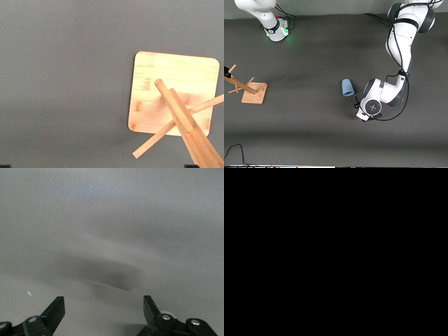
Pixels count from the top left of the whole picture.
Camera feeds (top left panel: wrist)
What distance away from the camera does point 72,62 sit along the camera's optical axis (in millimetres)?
575

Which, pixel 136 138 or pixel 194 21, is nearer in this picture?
pixel 194 21

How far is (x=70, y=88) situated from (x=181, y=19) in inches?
10.00

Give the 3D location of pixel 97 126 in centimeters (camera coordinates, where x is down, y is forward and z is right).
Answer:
(8.7, 60.0, -2.9)

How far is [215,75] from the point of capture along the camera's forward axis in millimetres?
558

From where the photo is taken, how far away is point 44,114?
600mm

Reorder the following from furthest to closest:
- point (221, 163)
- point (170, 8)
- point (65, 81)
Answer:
point (65, 81), point (170, 8), point (221, 163)

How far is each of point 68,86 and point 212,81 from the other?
0.928ft

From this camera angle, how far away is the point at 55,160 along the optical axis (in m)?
0.619

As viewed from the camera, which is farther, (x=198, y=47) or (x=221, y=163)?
(x=198, y=47)

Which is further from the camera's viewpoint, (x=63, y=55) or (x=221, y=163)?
(x=63, y=55)

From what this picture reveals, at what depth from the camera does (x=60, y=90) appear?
0.588 meters

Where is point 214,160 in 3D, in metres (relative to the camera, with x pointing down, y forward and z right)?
(0.071, 0.276, 0.096)

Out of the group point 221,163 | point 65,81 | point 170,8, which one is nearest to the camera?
point 221,163

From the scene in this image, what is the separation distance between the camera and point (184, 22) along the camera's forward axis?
55.1 centimetres

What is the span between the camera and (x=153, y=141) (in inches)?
17.15

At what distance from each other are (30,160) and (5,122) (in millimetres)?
95

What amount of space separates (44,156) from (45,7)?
12.01 inches

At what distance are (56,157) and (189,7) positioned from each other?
1.331ft

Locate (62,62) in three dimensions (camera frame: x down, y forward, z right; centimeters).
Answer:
(-4.3, 57.6, -9.8)

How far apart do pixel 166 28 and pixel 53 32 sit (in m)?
0.217

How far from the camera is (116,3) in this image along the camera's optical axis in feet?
1.801

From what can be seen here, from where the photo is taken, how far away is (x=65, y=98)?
591mm
